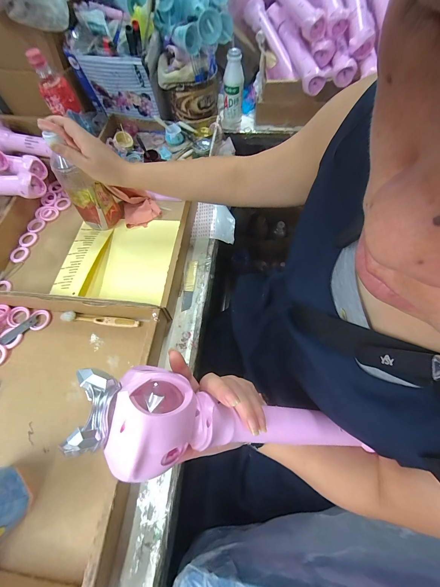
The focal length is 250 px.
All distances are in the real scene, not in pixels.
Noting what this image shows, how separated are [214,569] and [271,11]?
113.1 cm

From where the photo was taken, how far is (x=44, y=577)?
0.295m

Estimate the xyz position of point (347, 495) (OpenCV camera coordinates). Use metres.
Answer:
(0.152, 0.241, 0.298)

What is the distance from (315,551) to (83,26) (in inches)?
41.31

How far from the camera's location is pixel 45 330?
438 millimetres

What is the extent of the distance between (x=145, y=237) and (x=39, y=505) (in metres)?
0.443

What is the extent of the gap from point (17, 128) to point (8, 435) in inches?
29.21

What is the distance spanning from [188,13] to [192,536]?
106.5cm

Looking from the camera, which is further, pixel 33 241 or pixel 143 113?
pixel 143 113

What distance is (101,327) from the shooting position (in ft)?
1.420

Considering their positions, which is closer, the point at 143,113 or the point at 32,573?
the point at 32,573

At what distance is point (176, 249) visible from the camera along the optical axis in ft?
1.440

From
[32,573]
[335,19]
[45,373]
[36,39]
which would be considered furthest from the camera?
[335,19]

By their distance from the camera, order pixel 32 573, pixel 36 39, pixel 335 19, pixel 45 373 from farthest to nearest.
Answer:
pixel 335 19 > pixel 36 39 > pixel 45 373 > pixel 32 573

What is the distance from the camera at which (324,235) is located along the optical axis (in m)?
0.257

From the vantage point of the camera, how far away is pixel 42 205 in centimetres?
56.4

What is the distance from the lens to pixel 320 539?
1.208 feet

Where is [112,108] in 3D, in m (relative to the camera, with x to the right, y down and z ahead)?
(-0.271, -0.466, 0.629)

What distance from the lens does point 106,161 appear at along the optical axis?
0.404m

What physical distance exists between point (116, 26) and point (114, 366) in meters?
0.687

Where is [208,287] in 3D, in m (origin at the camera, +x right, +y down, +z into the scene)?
(-0.022, -0.011, 0.473)

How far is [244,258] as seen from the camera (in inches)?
43.58
